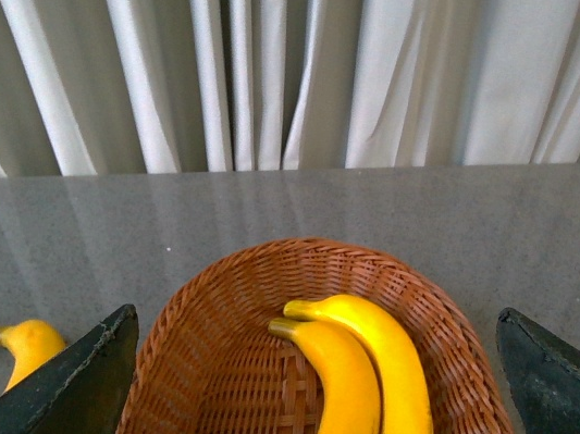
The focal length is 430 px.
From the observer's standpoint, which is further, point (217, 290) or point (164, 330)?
point (217, 290)

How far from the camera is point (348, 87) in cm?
63.2

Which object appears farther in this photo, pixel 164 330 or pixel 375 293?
pixel 375 293

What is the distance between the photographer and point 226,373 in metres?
0.348

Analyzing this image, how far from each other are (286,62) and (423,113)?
0.213 metres

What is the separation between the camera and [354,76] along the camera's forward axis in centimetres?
62.2

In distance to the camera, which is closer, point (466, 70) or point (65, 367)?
point (65, 367)

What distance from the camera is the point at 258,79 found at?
0.607 m

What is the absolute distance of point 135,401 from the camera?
27.3 cm

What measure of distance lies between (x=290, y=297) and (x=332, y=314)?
60mm

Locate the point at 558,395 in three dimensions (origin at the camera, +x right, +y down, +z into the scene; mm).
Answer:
(50, 33, 81)

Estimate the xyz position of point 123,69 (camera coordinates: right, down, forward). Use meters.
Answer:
(-0.234, -0.208, 0.604)

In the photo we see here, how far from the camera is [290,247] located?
0.403 m

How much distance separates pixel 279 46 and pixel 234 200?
216 millimetres

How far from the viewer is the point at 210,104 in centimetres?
62.5

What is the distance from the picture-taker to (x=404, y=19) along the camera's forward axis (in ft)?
1.748

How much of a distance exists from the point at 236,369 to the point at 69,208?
386 mm

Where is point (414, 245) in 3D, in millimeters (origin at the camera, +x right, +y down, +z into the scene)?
(146, 34, 514)

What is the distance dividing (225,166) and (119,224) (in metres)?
0.194

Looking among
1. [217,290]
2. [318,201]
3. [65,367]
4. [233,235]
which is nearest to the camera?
[65,367]

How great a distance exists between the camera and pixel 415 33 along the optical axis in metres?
0.545

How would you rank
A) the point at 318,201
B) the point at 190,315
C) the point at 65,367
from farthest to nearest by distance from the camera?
the point at 318,201, the point at 190,315, the point at 65,367

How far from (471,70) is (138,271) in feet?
1.707
